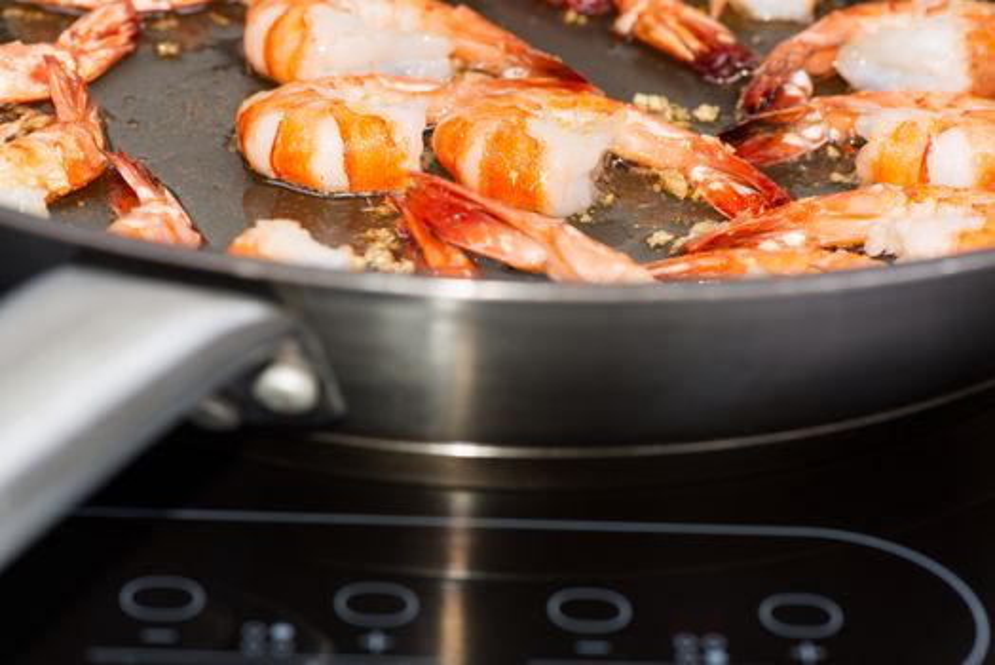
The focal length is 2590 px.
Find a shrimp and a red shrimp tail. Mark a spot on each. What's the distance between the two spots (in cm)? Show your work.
Shrimp: at (578, 147), depth ≈ 57.4 cm
Red shrimp tail: at (521, 236), depth ≈ 53.9 cm
Difference across the image ≈ 2.5 cm
Depth difference = 57.4 - 53.9 = 3.5 cm
Straight-line distance = sqrt(difference across the image^2 + depth difference^2) = sqrt(2.5^2 + 3.5^2) = 4.3 cm
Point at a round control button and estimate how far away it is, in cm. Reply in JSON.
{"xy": [589, 597], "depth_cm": 45.7}
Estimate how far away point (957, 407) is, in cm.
50.1
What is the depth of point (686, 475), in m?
0.483
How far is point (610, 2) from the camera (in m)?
0.672
